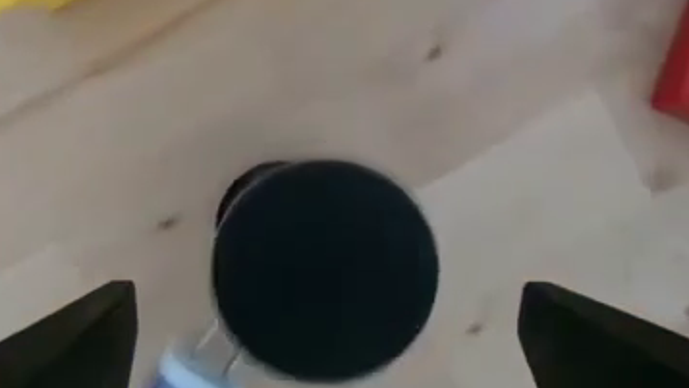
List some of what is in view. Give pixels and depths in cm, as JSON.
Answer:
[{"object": "black-capped hourglass", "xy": [321, 269], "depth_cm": 11.8}]

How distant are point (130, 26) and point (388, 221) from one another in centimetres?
13.5

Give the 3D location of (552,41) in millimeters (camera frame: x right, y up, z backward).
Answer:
(74, 55, -237)

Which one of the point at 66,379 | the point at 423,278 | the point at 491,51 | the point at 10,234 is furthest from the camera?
the point at 491,51

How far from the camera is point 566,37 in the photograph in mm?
237

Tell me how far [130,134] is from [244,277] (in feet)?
0.379

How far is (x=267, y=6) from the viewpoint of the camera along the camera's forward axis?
216mm

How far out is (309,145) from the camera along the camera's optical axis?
0.222m

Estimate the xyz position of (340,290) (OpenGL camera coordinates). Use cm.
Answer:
(-0.1, -1.8, -11.8)

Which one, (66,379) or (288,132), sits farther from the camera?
(288,132)

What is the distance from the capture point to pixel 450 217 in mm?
233

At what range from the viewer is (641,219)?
0.246m

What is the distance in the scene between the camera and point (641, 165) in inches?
9.66

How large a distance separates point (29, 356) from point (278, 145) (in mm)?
153

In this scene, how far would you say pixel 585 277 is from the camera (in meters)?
0.244

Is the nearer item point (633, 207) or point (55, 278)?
point (55, 278)

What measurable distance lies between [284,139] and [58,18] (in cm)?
8.8

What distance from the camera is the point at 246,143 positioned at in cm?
21.7
